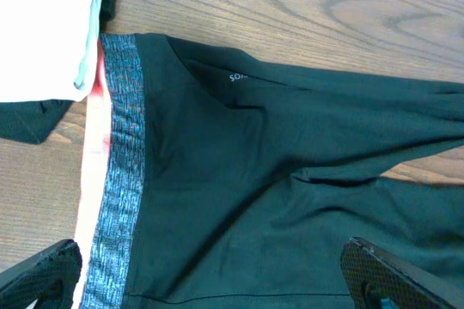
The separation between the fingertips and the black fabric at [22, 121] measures 26.9 cm.
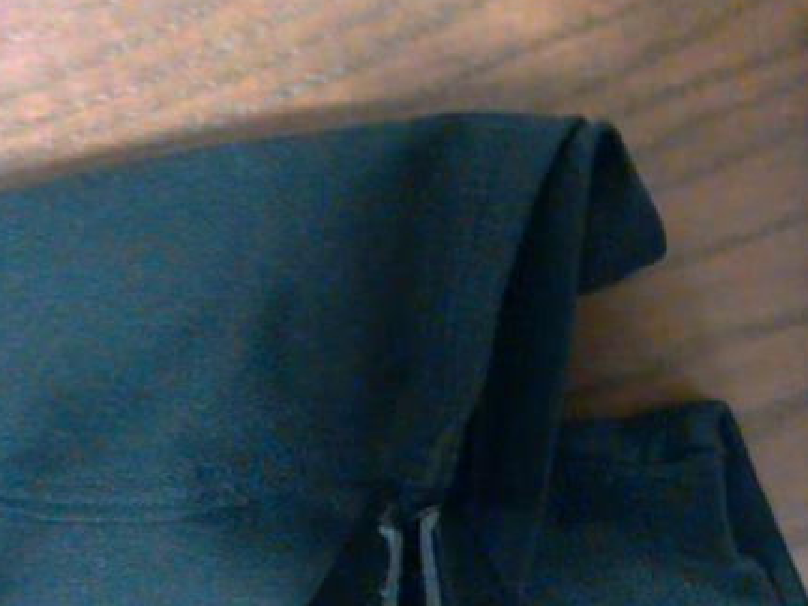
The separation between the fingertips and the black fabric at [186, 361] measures 5.3 cm.
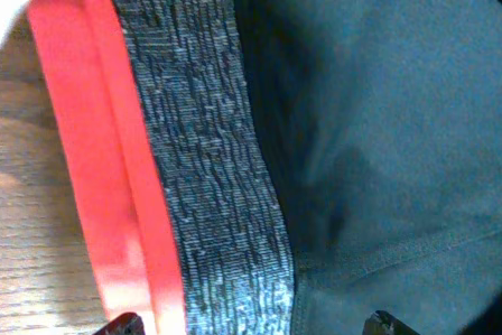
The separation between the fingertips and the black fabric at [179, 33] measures 8.8 cm.
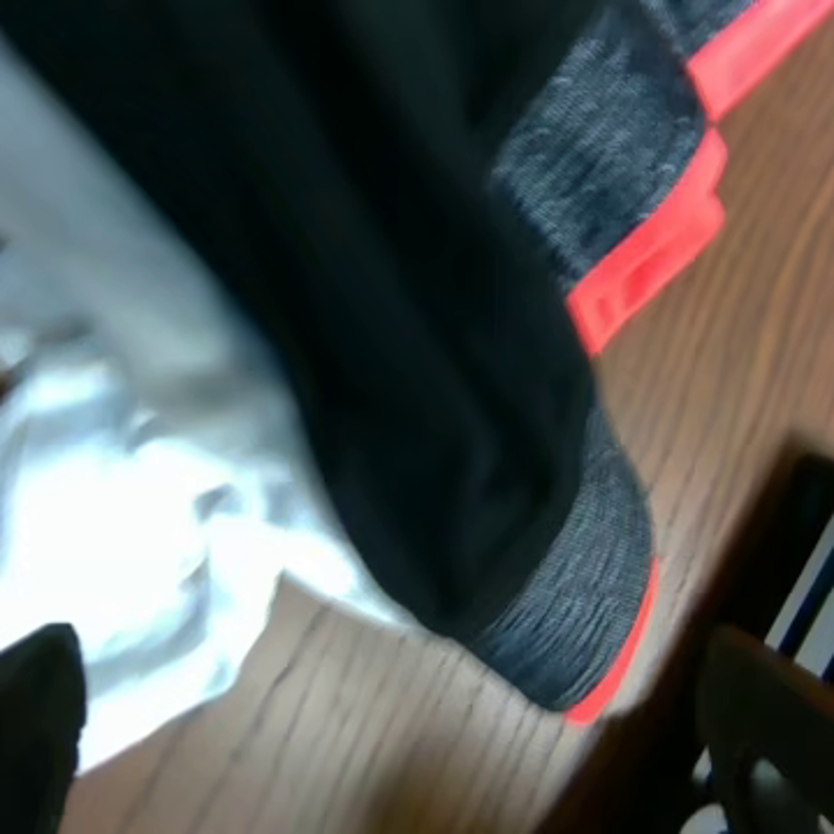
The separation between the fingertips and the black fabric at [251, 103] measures 9.4 cm.
